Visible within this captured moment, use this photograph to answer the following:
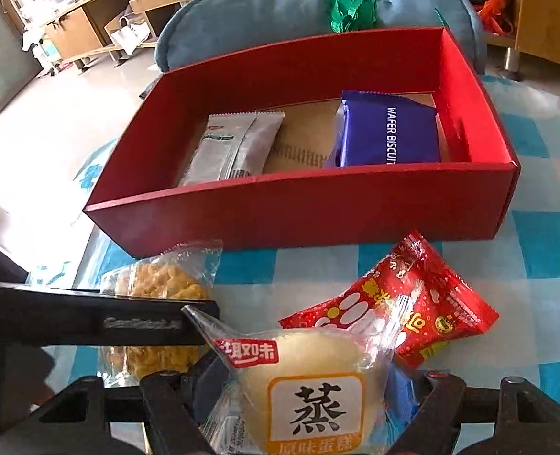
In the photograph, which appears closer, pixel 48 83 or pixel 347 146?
pixel 347 146

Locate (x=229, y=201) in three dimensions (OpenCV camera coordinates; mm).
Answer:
(-29, -15, 207)

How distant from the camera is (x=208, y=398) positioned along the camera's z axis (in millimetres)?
100

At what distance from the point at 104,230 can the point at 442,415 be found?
0.252 metres

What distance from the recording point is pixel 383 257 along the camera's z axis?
0.198 m

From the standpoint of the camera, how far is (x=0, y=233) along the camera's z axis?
96.8 cm

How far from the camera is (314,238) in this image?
0.229m

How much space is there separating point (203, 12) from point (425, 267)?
0.350 meters

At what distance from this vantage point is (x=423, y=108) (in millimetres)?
245

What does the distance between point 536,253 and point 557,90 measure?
0.807 meters

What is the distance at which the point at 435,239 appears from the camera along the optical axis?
0.699ft

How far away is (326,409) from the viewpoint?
9.7 centimetres

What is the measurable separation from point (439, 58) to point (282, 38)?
152 millimetres

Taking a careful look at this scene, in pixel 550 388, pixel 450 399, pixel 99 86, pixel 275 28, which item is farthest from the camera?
pixel 99 86

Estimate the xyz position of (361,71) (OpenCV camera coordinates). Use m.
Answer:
(0.073, -0.146, 0.303)

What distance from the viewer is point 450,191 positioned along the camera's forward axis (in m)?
0.174

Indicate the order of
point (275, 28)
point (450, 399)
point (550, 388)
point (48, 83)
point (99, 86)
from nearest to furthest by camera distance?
point (450, 399) → point (550, 388) → point (275, 28) → point (99, 86) → point (48, 83)

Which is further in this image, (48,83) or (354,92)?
(48,83)

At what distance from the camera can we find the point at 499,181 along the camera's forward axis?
160 mm

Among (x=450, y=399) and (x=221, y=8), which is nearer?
(x=450, y=399)

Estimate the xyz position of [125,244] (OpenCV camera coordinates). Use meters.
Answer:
(-0.121, 0.010, 0.261)

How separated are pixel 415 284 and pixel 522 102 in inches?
9.31

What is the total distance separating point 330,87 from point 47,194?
3.242 feet
